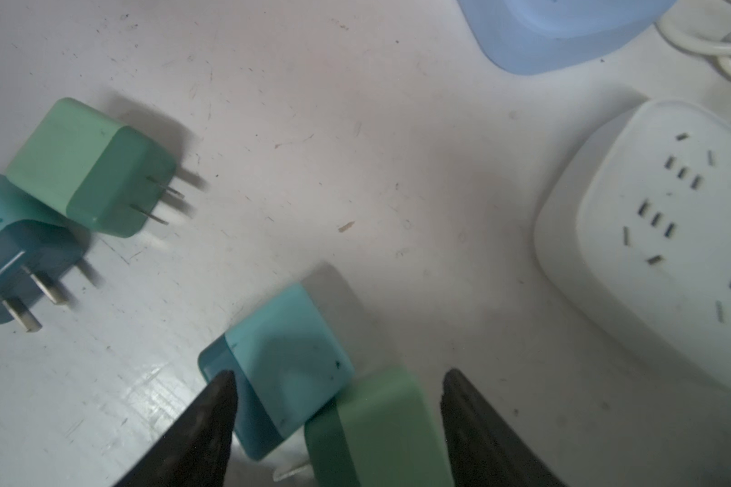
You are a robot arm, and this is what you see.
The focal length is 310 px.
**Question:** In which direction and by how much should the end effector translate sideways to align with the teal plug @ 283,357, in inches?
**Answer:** 0.8 inches to the left

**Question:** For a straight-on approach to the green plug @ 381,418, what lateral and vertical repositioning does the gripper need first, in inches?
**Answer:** 0.6 inches to the right; 0.9 inches down

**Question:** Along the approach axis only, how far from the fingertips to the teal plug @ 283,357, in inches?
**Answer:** 0.6 inches

